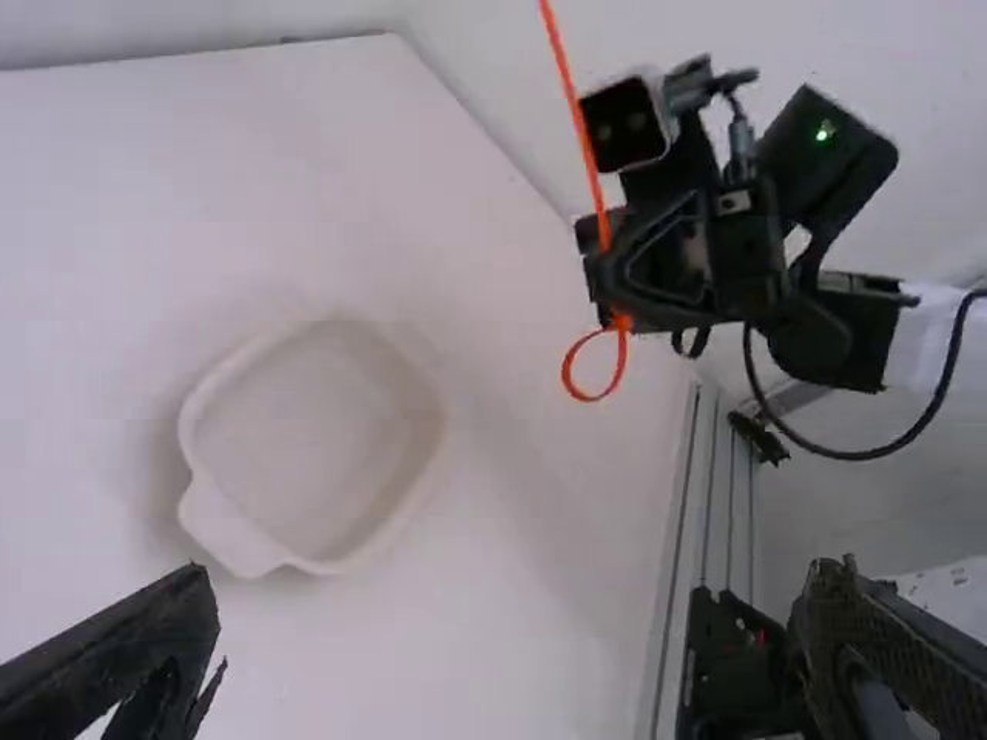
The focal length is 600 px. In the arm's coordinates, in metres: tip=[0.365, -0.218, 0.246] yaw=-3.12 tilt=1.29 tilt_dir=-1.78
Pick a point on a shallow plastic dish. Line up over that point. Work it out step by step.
Shallow plastic dish: at (310, 438)
Going straight down, the gripper lands: below the image
Error right in the image ≈ 0.044 m
Error up in the image ≈ 0.213 m
Image right, in the arm's axes = (cos(yaw), sin(yaw)) = (cos(-3.12), sin(-3.12)) = (-1.000, -0.022)
Image up, in the arm's axes = (-sin(yaw), cos(yaw)) = (0.022, -1.000)
Move = error right * image right + error up * image up = 0.044 * (-1.000, -0.022) + 0.213 * (0.022, -1.000) = (-0.039, -0.214) m
Target = tip + move = (0.365, -0.218) + (-0.039, -0.214) = (0.326, -0.432) m
Distance to move = sqrt((-0.039)^2 + (-0.214)^2) = 0.218 m
Lined up to begin with (within 0.02 m)? 0.218 >= 0.02, so no
